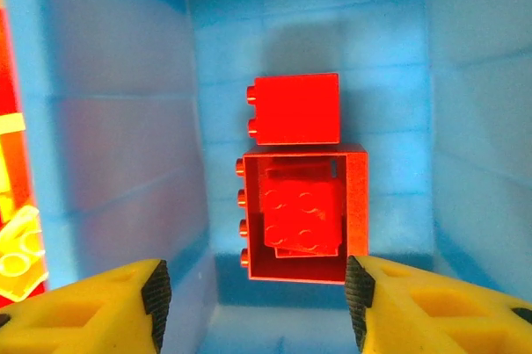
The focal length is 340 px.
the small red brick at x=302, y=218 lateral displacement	Right 2 centimetres.
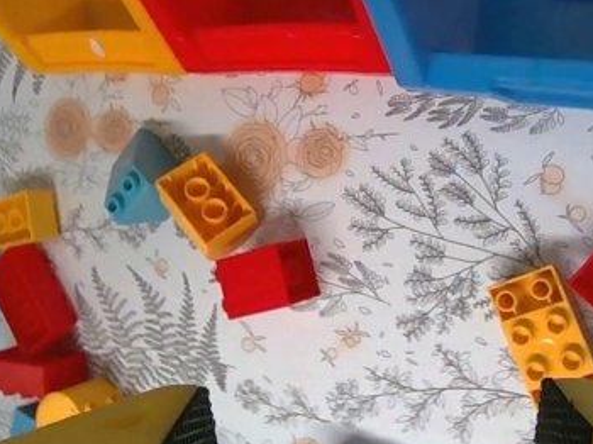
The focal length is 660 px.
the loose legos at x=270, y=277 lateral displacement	Left 5 centimetres.
